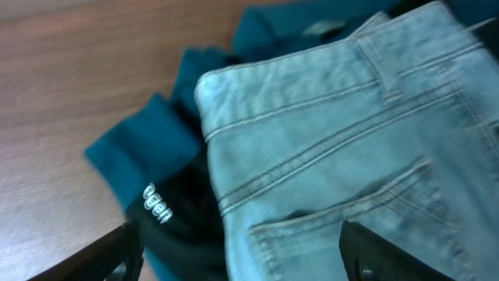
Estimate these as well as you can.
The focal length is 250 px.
**my fingertips and the waistband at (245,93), less than 4 centimeters apart?
1: No
2: Yes**
1

